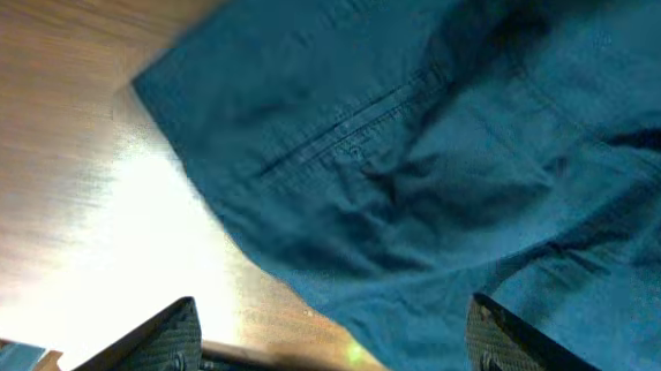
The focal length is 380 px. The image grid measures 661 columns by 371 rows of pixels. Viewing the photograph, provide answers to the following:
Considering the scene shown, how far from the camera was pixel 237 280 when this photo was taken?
13.42 inches

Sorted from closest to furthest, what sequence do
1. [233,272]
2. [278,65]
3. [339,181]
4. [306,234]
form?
1. [278,65]
2. [339,181]
3. [306,234]
4. [233,272]

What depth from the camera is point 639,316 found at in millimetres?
290

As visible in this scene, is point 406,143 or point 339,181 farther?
point 339,181

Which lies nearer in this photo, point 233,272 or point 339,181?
point 339,181

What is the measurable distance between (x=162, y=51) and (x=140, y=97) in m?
0.040

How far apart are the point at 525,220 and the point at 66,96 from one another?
0.340 m

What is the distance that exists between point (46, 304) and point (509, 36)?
1.634 ft

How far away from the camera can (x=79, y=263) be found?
363 millimetres

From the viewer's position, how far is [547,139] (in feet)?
0.769

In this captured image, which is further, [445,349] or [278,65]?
[445,349]

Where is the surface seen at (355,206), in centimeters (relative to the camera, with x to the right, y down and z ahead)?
(1.9, 1.6, 28.3)

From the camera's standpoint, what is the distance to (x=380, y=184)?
0.273 m

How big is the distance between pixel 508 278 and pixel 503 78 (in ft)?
0.545

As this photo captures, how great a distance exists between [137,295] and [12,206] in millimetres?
136

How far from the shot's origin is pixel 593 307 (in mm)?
293

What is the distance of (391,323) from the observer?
33.6 centimetres

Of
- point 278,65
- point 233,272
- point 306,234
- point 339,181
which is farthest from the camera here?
point 233,272

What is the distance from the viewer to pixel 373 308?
0.332 metres

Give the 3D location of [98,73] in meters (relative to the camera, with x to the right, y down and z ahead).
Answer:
(-0.160, -0.078, 0.258)

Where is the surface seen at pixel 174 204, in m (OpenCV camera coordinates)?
(-0.127, 0.016, 0.307)

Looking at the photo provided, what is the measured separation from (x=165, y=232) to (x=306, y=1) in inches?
8.76

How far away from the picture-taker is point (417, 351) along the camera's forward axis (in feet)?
1.140
